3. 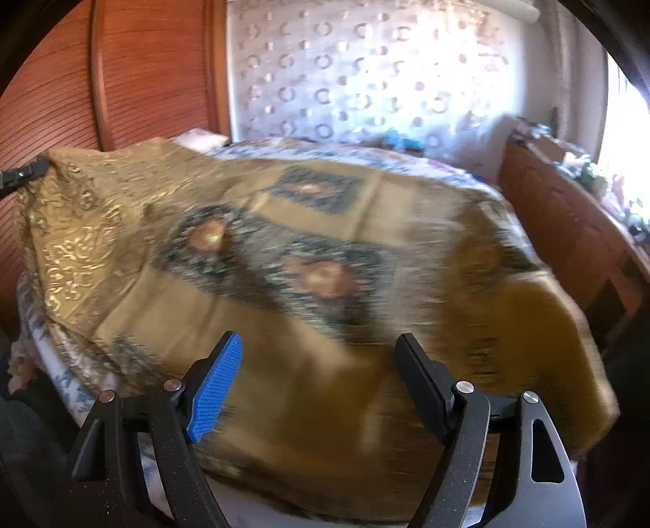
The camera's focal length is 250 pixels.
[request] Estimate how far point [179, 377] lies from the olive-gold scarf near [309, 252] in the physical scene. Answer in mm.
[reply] 124 mm
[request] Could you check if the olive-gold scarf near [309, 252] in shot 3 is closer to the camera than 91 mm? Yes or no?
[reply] No
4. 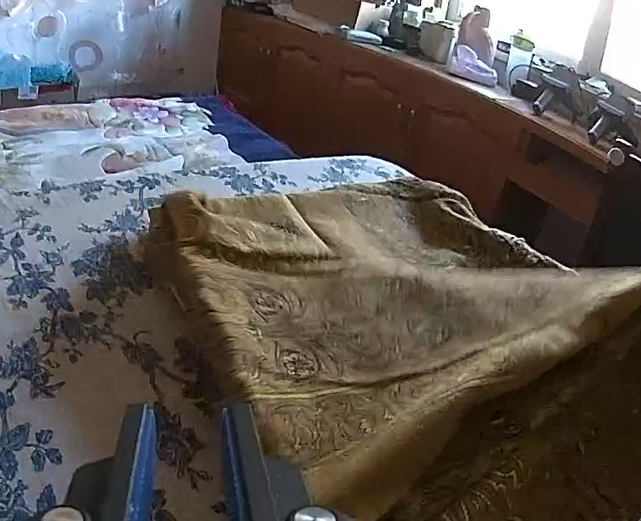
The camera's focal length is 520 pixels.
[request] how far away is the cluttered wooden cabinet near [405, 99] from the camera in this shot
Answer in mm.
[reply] 1566 mm
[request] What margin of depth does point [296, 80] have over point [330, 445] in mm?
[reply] 1723 mm
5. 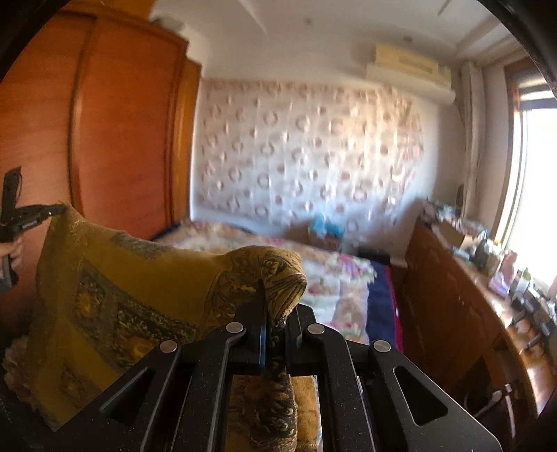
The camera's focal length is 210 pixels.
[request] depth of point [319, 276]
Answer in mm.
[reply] 1177 mm
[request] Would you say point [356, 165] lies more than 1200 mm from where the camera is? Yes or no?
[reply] Yes
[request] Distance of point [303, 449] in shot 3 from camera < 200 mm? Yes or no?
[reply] Yes
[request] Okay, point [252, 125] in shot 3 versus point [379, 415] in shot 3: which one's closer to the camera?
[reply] Point [379, 415] in shot 3
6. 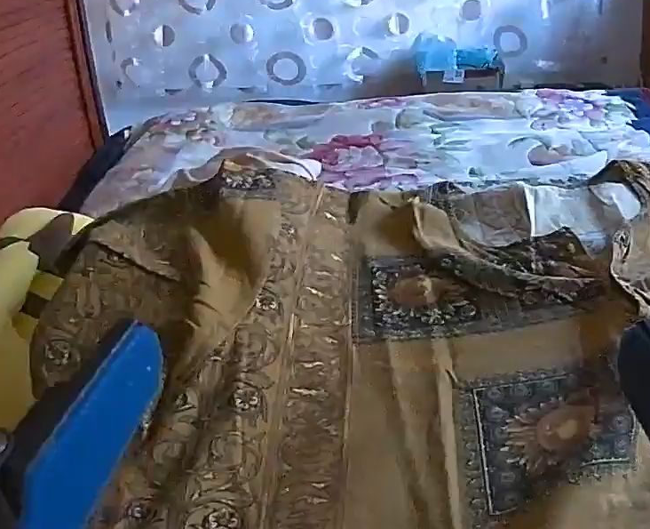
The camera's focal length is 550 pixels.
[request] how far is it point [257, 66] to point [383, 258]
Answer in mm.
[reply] 1883 mm
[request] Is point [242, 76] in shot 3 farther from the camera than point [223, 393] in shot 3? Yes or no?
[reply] Yes
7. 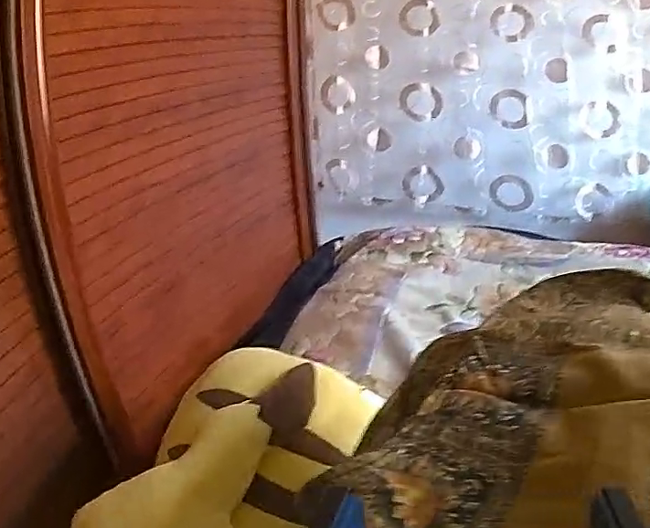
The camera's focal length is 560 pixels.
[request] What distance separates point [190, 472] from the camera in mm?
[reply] 367 mm
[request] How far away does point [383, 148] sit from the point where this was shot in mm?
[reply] 2072 mm
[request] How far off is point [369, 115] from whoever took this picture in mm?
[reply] 2048 mm
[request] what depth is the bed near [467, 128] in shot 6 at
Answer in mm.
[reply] 1284 mm
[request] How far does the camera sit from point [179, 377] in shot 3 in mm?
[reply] 112 mm
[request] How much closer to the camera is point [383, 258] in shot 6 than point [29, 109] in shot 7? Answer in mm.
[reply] 116 mm
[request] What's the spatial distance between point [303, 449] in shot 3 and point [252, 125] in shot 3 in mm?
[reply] 2464 mm
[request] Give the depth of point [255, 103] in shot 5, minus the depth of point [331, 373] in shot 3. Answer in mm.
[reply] 1709 mm
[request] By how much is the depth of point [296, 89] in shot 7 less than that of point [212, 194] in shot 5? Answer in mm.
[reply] 1149 mm
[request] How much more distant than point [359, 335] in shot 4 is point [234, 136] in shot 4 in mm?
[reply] 1053 mm
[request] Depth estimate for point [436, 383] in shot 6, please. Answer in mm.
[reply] 297 mm
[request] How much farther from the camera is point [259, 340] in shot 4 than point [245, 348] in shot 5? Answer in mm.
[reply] 186 mm
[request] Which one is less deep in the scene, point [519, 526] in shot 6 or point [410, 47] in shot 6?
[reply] Point [519, 526] in shot 6
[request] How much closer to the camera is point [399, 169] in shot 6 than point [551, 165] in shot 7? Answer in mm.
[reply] 723 mm
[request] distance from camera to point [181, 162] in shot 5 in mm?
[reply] 2087 mm
